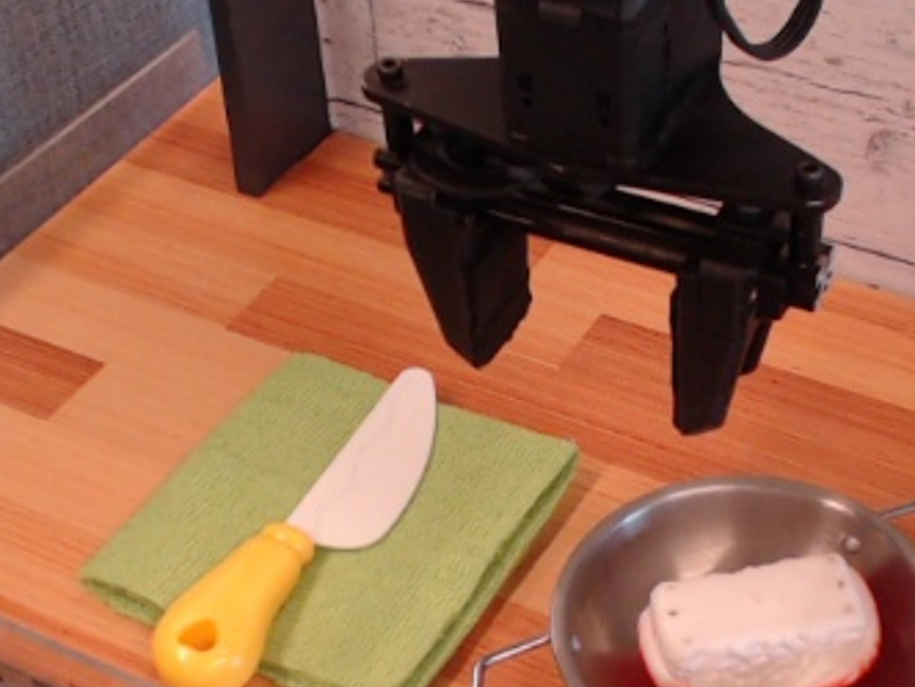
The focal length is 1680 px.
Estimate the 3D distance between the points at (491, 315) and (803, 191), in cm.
9.1
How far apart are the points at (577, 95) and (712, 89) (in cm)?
3.8
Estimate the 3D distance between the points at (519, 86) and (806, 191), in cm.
5.8
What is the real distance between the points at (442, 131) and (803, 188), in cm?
8.2
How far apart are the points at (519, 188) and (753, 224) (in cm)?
5.3
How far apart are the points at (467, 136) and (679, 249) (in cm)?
4.8
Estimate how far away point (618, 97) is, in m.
0.310
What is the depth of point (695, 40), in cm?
33.0
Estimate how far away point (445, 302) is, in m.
0.369
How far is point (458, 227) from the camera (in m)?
0.351
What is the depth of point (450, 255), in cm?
35.6
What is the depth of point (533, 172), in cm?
35.3
